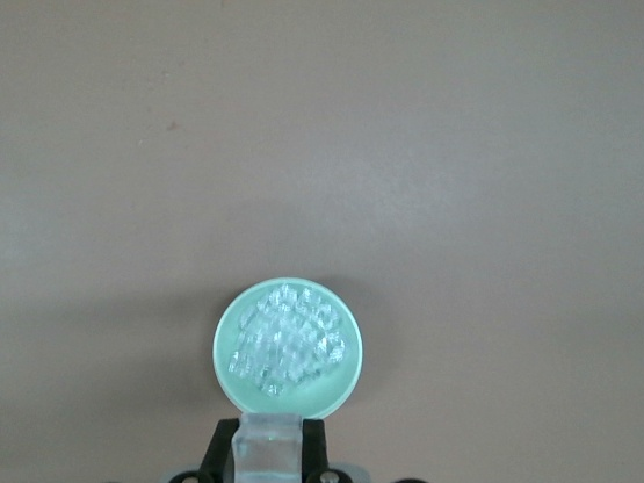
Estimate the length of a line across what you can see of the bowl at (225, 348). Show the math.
Actual span ≈ 13.4 cm
Edges: (214, 340), (362, 352)
Span in the image = √((362 - 214)² + (352 - 340)²) = 148 px
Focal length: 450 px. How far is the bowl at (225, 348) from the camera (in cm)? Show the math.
Distance from the camera = focal length × actual span / span in the image = 450 × 13.4 / 148 = 40.7 cm
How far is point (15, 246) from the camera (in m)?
0.453
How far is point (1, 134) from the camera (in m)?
0.444
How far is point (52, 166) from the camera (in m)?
0.446
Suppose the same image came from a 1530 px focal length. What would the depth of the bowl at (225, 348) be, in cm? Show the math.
Distance from the camera = focal length × actual span / span in the image = 1530 × 13.4 / 148 = 138.5 cm
